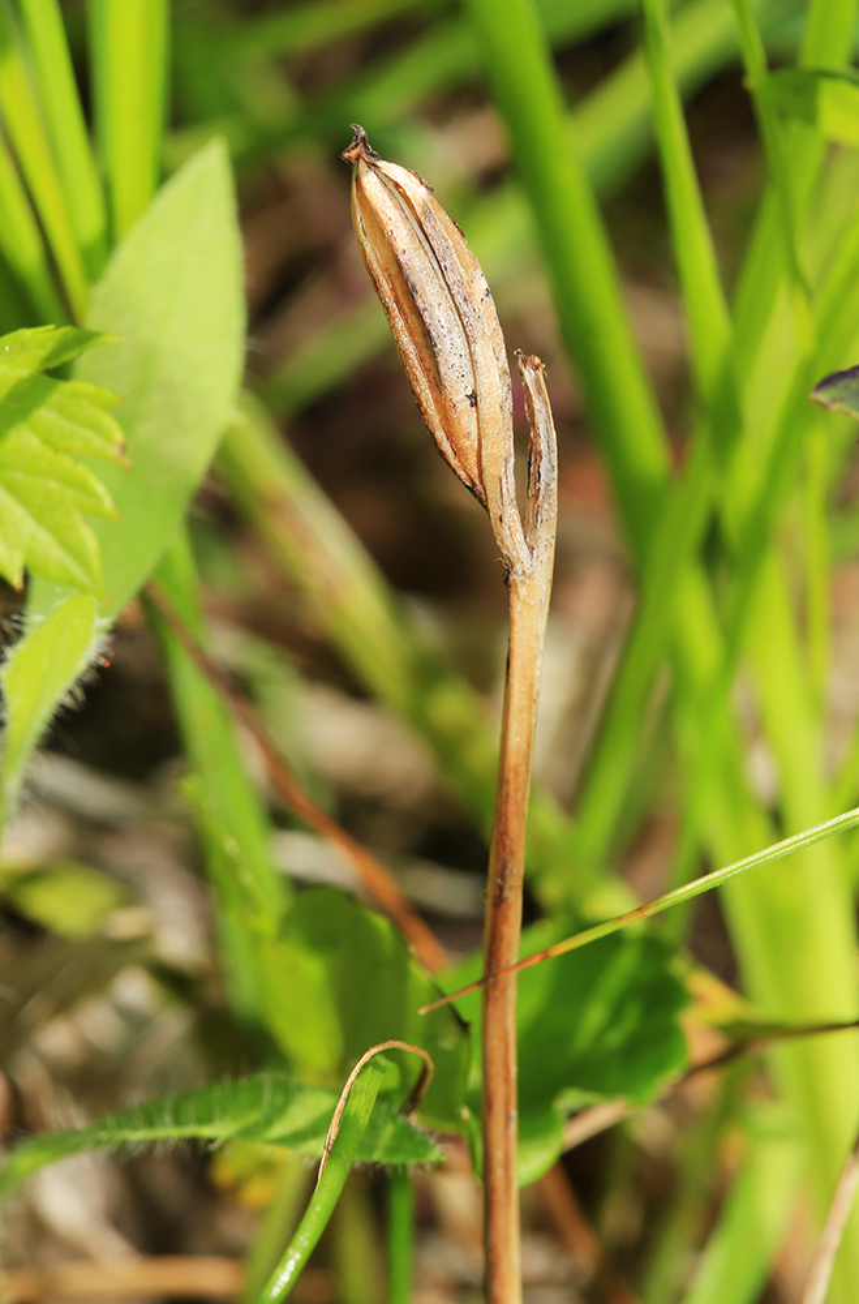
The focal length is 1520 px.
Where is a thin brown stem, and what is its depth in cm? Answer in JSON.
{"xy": [299, 796], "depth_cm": 10.6}
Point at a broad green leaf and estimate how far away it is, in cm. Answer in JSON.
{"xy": [166, 364], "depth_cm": 8.9}
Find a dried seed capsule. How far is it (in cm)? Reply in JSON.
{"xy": [441, 330], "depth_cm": 7.2}
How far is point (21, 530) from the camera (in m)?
0.08
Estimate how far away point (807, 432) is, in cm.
9.8
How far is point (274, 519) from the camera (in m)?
0.14
